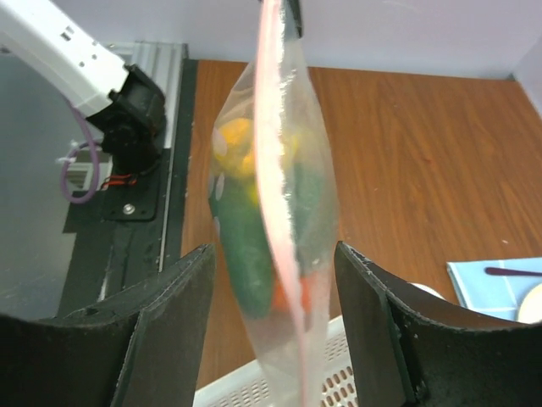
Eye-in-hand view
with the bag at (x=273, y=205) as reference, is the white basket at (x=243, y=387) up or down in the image Down.
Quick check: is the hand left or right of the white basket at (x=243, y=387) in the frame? Right.
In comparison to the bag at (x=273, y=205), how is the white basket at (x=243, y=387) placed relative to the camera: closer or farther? Farther.
